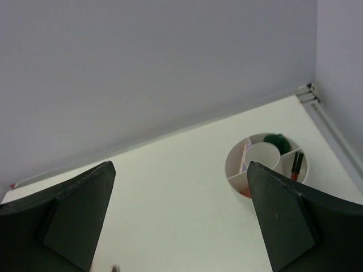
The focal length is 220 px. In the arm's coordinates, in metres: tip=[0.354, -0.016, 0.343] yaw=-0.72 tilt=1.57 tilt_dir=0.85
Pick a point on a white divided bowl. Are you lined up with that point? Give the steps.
White divided bowl: at (228, 165)
Spot straight below the gripper: (259, 266)
Gap right in the picture ≈ -0.012 m
Gap up in the picture ≈ 0.165 m
Picture right, in the arm's axes = (cos(yaw), sin(yaw)) = (cos(-0.72), sin(-0.72)) = (0.752, -0.659)
Picture up, in the arm's axes = (-sin(yaw), cos(yaw)) = (0.659, 0.752)
Move = gap right × picture right + gap up × picture up = -0.012 × (0.752, -0.659) + 0.165 × (0.659, 0.752) = (0.100, 0.132) m
New position = tip + move = (0.354, -0.016) + (0.100, 0.132) = (0.454, 0.116) m
Distance to move = √(0.100² + 0.132²) = 0.166 m
Lined up (within 0.02 m)? 0.166 ≥ 0.02, so no
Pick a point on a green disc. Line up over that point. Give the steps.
Green disc: at (276, 140)
Spot straight below the gripper: (259, 266)
Gap right in the picture ≈ 0.088 m
Gap up in the picture ≈ 0.197 m
Picture right, in the arm's axes = (cos(yaw), sin(yaw)) = (cos(-0.72), sin(-0.72)) = (0.752, -0.659)
Picture up, in the arm's axes = (-sin(yaw), cos(yaw)) = (0.659, 0.752)
Move = gap right × picture right + gap up × picture up = 0.088 × (0.752, -0.659) + 0.197 × (0.659, 0.752) = (0.196, 0.090) m
New position = tip + move = (0.354, -0.016) + (0.196, 0.090) = (0.550, 0.074) m
Distance to move = √(0.196² + 0.090²) = 0.216 m
Lined up already (within 0.02 m)? 0.216 ≥ 0.02, so no
